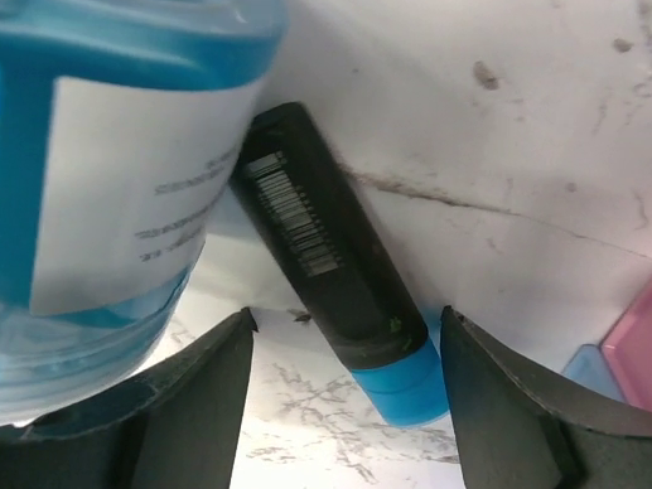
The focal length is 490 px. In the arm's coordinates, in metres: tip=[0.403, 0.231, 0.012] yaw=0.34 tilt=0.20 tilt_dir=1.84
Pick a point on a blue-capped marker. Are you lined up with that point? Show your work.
Blue-capped marker: at (291, 188)
Spot straight below the gripper: (343, 328)
Gap right in the picture ≈ -0.011 m
Gap up in the picture ≈ 0.053 m
Picture right, in the arm's axes = (cos(yaw), sin(yaw)) = (cos(0.34), sin(0.34)) = (0.943, 0.333)
Picture up, in the arm's axes = (-sin(yaw), cos(yaw)) = (-0.333, 0.943)
Move = gap right × picture right + gap up × picture up = -0.011 × (0.943, 0.333) + 0.053 × (-0.333, 0.943) = (-0.028, 0.046) m
Goal = tip + move = (0.403, 0.231) + (-0.028, 0.046) = (0.375, 0.277) m
Distance to move = √((-0.028)² + 0.046²) = 0.054 m
Lined up (within 0.02 m)? 0.054 ≥ 0.02, so no
